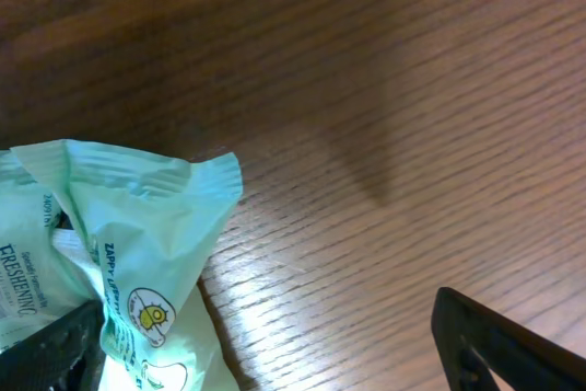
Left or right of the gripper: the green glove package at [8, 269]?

Left.

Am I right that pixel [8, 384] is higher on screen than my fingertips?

No.

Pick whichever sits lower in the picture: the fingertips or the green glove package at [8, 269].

The fingertips.

